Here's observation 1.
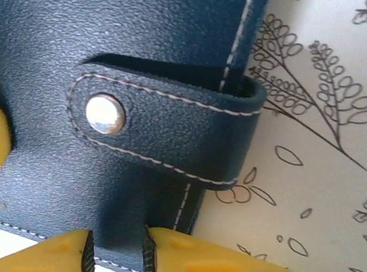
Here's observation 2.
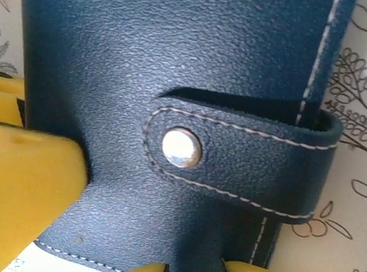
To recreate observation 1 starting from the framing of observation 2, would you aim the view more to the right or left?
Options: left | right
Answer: right
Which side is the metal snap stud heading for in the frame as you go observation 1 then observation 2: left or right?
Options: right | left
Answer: right
